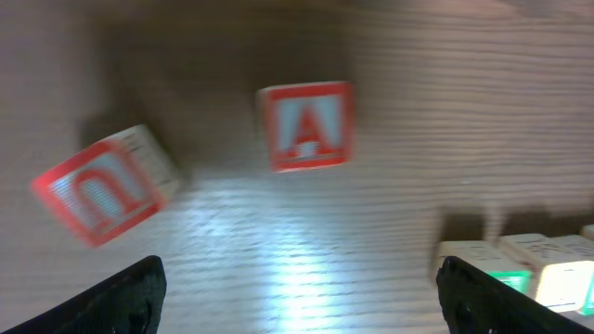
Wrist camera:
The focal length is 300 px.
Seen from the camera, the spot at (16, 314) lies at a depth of 14 centimeters.
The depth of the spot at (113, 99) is 12 centimeters.
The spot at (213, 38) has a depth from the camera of 12 centimeters.
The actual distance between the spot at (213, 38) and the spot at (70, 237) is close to 11 centimeters.
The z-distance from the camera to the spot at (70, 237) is 13 centimeters.
